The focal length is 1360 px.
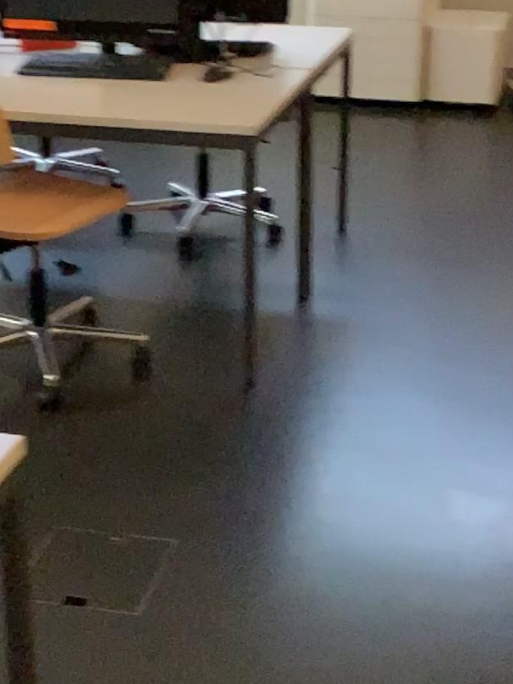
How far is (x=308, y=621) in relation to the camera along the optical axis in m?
2.72

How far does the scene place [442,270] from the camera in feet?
14.7

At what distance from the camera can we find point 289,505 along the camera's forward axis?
312 centimetres

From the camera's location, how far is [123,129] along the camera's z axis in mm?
3592

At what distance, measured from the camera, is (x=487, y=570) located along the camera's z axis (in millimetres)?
2882

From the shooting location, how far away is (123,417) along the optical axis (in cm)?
352

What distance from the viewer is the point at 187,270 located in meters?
4.49
